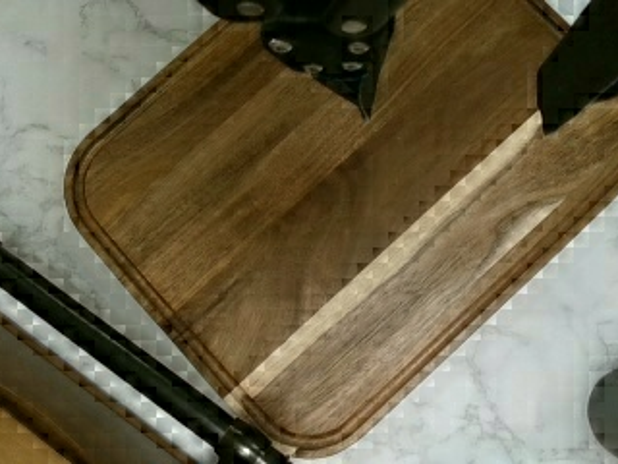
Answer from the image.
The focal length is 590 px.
Q1. At what distance from the camera does pixel 555,196 appear?
A1. approximately 459 millimetres

Q2. Of the wooden tray near 311,252 and the drawer near 12,372, is the latter farther from the camera?
A2. no

Q3. Give the depth of the counter near 41,87 relative to the camera.
A3. approximately 489 millimetres

